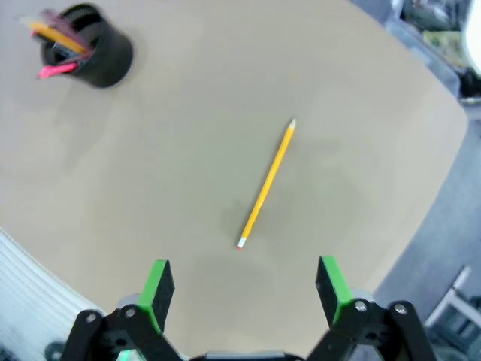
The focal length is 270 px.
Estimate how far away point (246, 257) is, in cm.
36.1
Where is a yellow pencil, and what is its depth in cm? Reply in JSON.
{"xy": [266, 183], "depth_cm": 33.9}
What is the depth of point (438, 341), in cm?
141.6
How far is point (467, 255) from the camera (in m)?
1.486
